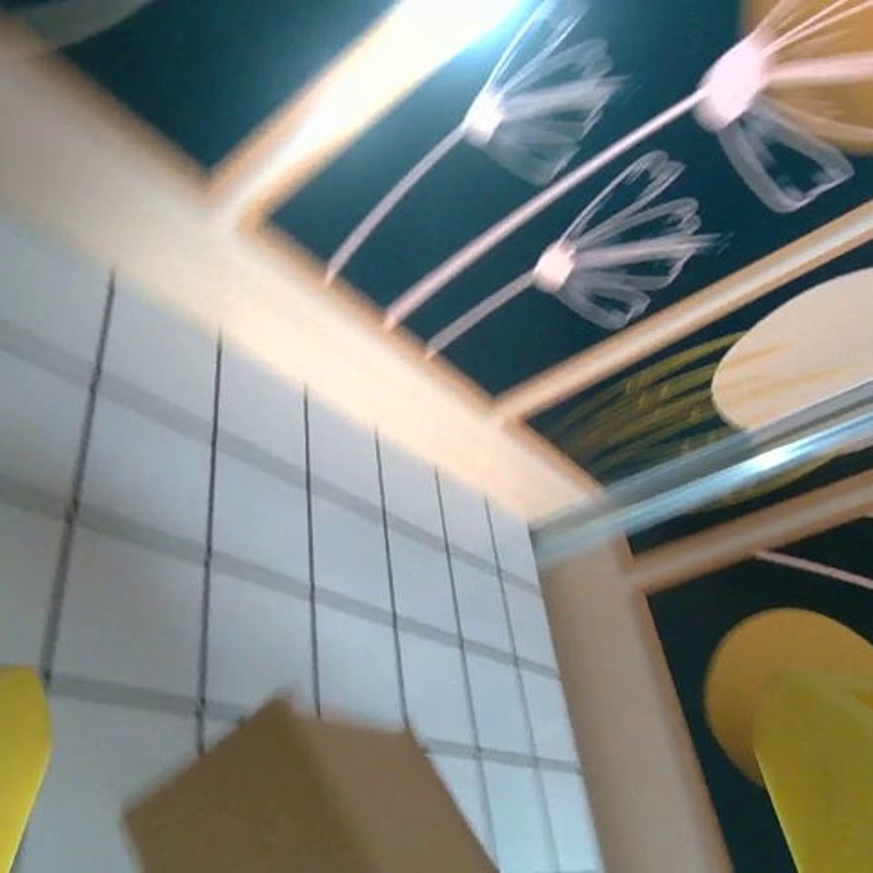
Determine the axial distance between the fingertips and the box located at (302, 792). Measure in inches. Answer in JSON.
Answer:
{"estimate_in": 1.8}
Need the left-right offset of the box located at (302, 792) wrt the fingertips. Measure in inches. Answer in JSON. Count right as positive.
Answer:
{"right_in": -0.9}
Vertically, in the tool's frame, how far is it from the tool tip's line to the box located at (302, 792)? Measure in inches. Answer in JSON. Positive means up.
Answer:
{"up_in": -3.1}
